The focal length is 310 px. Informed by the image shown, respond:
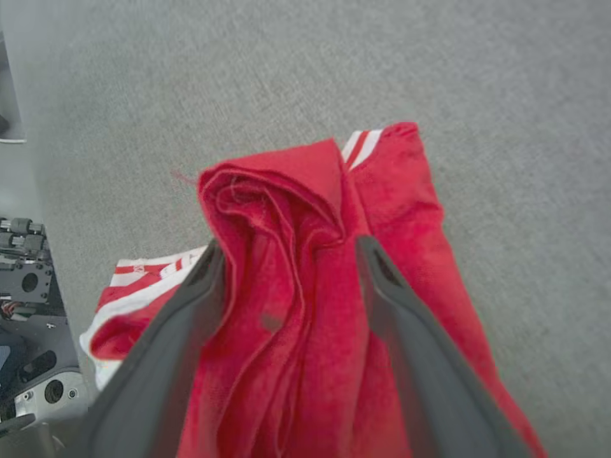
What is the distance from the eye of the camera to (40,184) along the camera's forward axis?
0.654ft

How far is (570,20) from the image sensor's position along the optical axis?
17.0 centimetres

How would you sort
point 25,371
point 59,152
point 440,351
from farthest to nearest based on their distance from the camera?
point 25,371
point 59,152
point 440,351

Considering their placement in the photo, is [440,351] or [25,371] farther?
[25,371]

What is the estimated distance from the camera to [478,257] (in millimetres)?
138

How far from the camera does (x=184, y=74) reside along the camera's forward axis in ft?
0.613

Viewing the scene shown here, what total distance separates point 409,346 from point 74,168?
0.220 m

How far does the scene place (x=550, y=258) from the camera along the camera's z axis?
13.5 cm

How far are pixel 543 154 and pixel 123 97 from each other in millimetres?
239

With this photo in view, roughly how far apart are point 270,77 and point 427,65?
8.6 cm

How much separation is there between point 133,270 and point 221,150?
0.263 feet

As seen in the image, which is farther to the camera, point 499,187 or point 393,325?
point 499,187

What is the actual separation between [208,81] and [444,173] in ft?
0.469

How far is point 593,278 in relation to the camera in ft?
0.432

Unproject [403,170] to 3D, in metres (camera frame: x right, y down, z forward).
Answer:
(0.042, -0.026, 0.138)

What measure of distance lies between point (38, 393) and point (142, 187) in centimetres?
39.0

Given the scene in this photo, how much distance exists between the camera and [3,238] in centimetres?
36.4

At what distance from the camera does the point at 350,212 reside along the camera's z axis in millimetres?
129

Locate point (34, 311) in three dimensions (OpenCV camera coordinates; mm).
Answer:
(-366, 111, 393)

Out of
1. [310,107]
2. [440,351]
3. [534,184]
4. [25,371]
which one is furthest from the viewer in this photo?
[25,371]

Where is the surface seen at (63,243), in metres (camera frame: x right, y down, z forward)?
(-0.150, 0.009, 0.183)

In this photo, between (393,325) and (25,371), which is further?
(25,371)

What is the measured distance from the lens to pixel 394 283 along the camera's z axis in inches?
3.45
